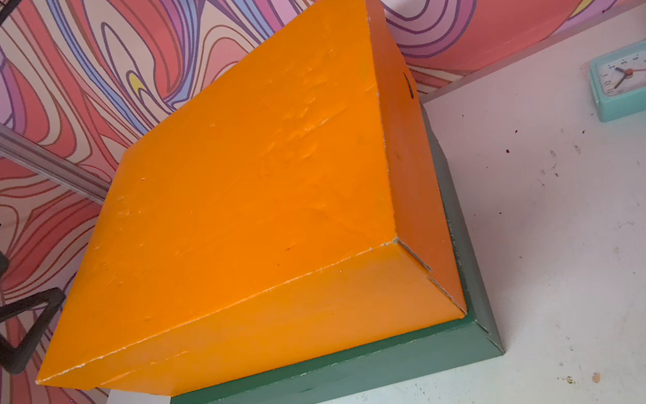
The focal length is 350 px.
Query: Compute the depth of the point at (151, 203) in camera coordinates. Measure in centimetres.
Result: 34 centimetres
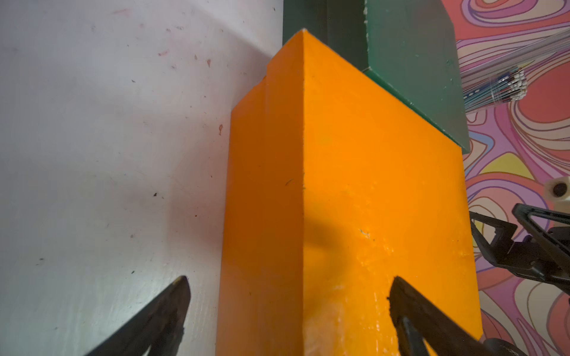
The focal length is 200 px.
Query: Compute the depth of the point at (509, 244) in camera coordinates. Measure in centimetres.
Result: 32 centimetres
